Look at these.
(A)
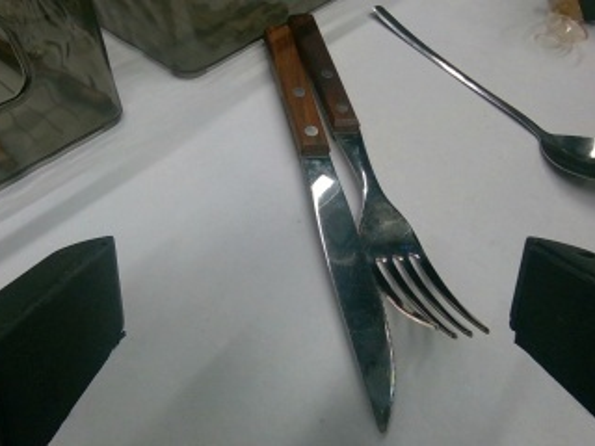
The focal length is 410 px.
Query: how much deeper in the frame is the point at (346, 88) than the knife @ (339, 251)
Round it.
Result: 0.07 meters.
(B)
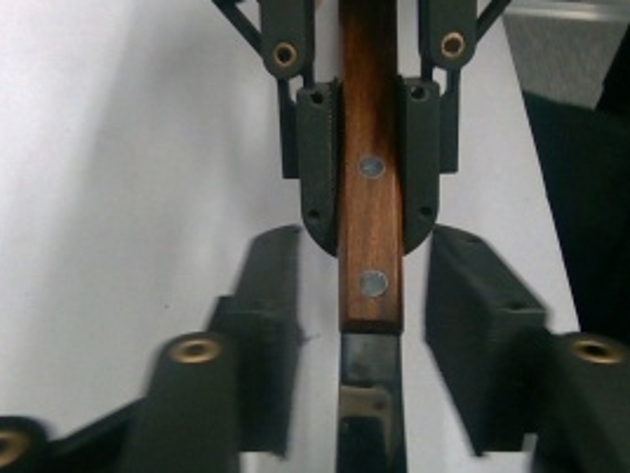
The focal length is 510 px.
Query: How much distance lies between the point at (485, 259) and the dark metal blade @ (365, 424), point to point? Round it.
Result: 0.03 meters.
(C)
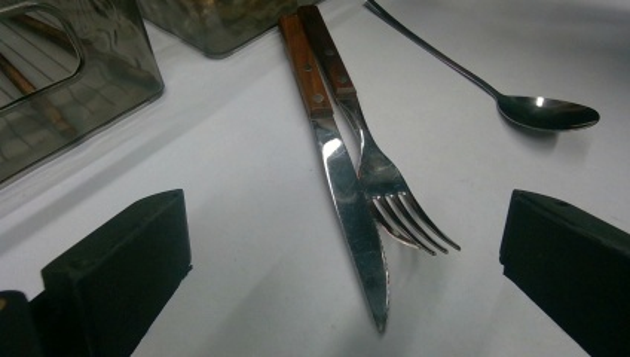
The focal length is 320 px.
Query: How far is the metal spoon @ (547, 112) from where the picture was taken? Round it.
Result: 0.18 meters.
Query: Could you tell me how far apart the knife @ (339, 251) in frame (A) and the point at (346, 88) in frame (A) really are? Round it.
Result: 0.11 meters.
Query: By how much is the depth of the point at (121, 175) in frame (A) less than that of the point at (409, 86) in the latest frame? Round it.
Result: 0.04 meters.
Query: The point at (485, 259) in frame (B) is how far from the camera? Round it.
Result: 0.08 meters.
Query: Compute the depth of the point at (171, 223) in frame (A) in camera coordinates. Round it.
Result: 0.15 meters.
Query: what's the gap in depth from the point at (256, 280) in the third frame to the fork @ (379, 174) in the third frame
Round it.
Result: 0.03 meters.
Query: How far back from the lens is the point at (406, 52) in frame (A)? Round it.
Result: 0.24 meters.
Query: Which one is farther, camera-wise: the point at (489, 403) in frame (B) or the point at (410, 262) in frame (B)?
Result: The point at (410, 262) in frame (B).
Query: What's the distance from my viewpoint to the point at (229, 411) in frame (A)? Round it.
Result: 0.12 meters.
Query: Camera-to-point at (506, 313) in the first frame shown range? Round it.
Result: 0.15 meters.
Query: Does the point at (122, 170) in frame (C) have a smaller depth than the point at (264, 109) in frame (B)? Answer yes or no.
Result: Yes.
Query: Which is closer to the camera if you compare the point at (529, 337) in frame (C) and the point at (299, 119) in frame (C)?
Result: The point at (529, 337) in frame (C).
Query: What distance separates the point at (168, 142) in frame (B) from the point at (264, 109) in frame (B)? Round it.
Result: 0.04 meters.
